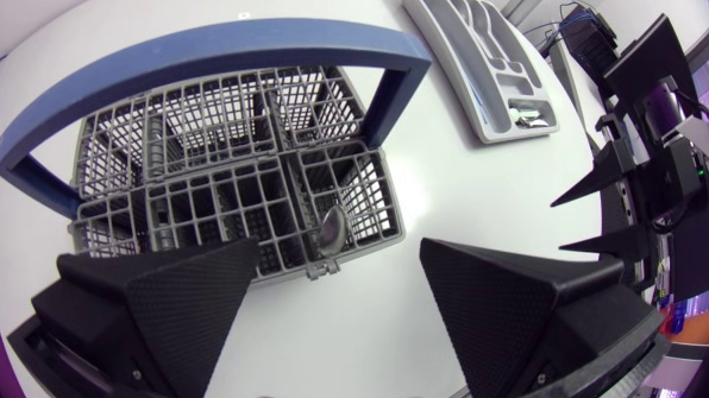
Question: From the camera's point of view, is the organizer @ (482, 54) more than 93 cm away?
Answer: no

Question: I want to know how far the blue handle @ (208, 56) is from the camera. Roughly is fine. Use a full sentence.
Answer: The blue handle @ (208, 56) sits 6 cm from the camera.

Question: Which has the lower depth value, the spot at (533, 106) or the spot at (484, 234)? Use a full sentence.
Answer: Of the spot at (533, 106) and the spot at (484, 234), the lower depth value goes to the spot at (484, 234).

Question: Judging from the image, how far is the organizer @ (482, 54) from the spot at (419, 114)? Roughly is fine. Use a full sentence.
Answer: The direct distance between the organizer @ (482, 54) and the spot at (419, 114) works out to 19 cm.

Question: What distance is there between the spot at (484, 234) and the spoon @ (331, 232)? Roughly is fine. Use a full sentence.
Answer: As the crow flies, the spot at (484, 234) to the spoon @ (331, 232) is 28 cm.

Question: Can you see whether the spot at (327, 290) or the spoon @ (331, 232) is farther from the camera? Use a full sentence.
Answer: Measured from the camera, the farther of the spot at (327, 290) and the spoon @ (331, 232) is the spot at (327, 290).

Question: Depth difference? the spot at (257, 377) vs. the spot at (301, 228). Roughly is fine. Use a full sentence.
Answer: Compared with the spot at (301, 228), the spot at (257, 377) is farther from the lens by 6 cm.

Question: If I drew a straight line from the blue handle @ (208, 56) to the spot at (301, 228), how long would it be? Roughly is fine. Use a full sentence.
Answer: The spot at (301, 228) lies at a distance from the blue handle @ (208, 56) of about 12 cm.

